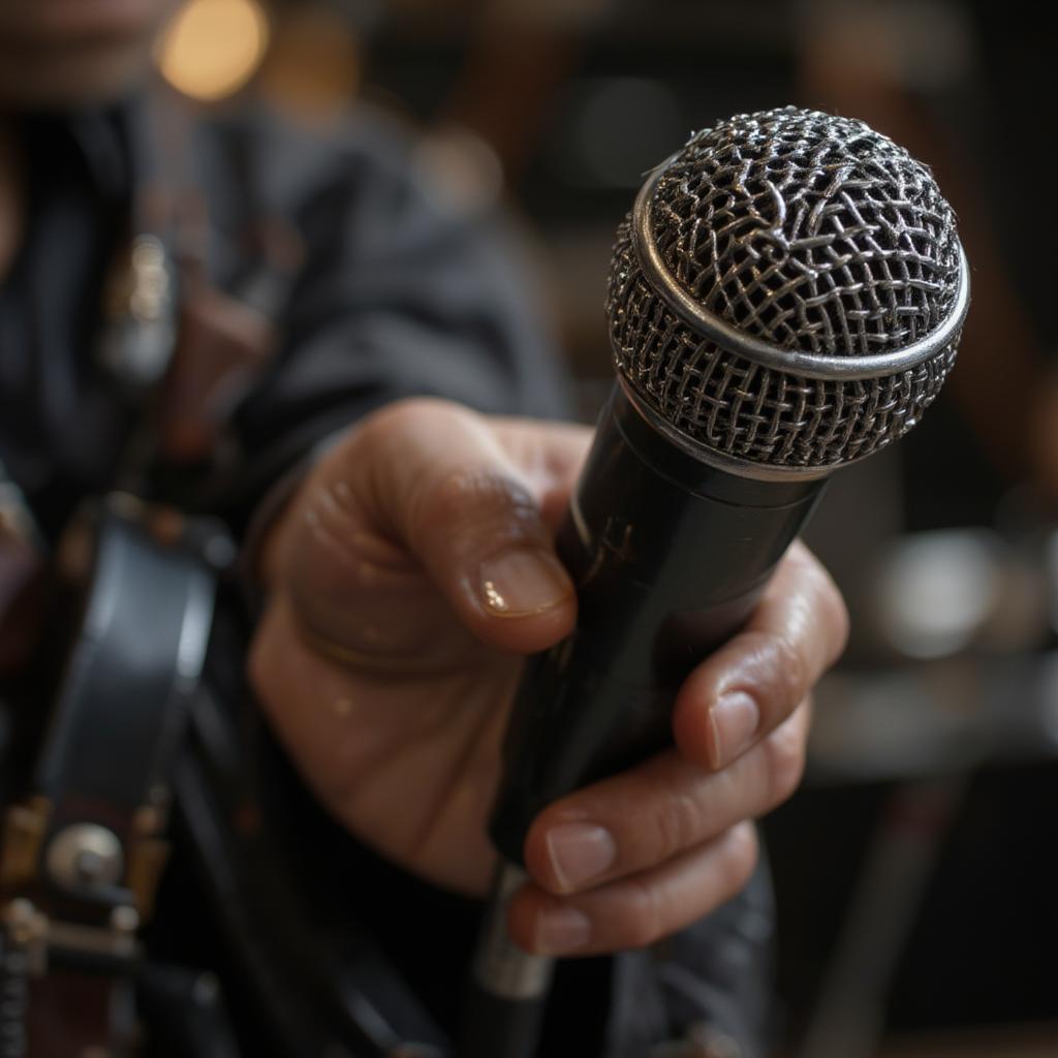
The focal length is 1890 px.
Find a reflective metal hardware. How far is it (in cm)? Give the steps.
Position in the image: (788, 291)
Edge pixels: (703, 456), (871, 129)
Size in the image = √((871 − 703)² + (456 − 129)²) = 368 px
Physical size ≈ 5.3 cm
Depth = focal length × physical size / size in the image = 1890 × 5.3 / 368 = 27.2 cm
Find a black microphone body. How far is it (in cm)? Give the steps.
Position in the image: (640, 608)
Edge pixels: (508, 857), (711, 468)
Size in the image = √((711 − 508)² + (857 − 468)²) = 439 px
Physical size ≈ 7.1 cm
Depth = focal length × physical size / size in the image = 1890 × 7.1 / 439 = 30.6 cm
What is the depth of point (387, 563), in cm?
36.5
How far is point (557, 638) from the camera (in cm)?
31.2
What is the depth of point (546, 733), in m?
0.325
